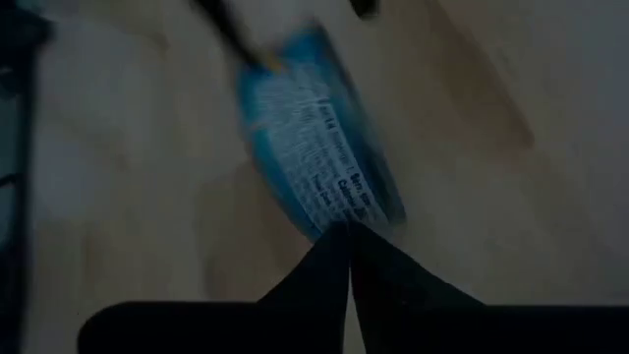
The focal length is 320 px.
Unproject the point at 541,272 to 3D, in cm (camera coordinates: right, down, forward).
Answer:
(9.4, 3.9, 13.1)

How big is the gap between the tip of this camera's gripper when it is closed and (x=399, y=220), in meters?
0.056

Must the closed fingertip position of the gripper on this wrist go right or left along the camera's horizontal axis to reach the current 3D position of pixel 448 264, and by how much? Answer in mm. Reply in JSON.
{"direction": "right", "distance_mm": 49}

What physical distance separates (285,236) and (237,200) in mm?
40

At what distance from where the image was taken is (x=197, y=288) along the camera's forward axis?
18.2cm

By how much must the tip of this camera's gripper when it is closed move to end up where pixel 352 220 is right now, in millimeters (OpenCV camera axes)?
(2, -4, 1)

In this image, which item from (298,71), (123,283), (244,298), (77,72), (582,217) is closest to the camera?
(298,71)

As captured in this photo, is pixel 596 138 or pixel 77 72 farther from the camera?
pixel 77 72

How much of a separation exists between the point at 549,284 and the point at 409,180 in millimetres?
72

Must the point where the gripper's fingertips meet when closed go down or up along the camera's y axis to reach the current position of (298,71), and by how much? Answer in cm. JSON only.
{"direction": "up", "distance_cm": 5.6}

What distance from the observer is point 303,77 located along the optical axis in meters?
0.111

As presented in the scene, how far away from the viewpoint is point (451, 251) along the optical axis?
145 mm

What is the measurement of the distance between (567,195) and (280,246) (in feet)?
0.447

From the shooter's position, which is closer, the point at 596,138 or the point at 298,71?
the point at 298,71

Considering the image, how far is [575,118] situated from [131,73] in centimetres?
30.3

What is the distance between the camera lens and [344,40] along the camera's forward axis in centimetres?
20.1

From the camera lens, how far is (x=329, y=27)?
20.8 centimetres

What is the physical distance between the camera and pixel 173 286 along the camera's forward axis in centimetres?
18.8

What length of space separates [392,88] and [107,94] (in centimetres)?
23.5

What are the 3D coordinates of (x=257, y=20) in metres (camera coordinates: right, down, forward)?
(-0.043, -0.116, 0.233)

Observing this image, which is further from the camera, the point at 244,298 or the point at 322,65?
the point at 244,298

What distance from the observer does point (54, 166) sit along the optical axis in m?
0.260

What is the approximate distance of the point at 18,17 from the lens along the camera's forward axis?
1.134 feet

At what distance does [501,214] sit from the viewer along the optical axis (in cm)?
14.3

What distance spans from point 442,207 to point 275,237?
0.288 feet

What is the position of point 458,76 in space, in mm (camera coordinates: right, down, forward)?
(76, -55, 169)

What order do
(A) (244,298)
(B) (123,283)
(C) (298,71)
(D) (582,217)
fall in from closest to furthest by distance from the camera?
(C) (298,71) → (D) (582,217) → (A) (244,298) → (B) (123,283)
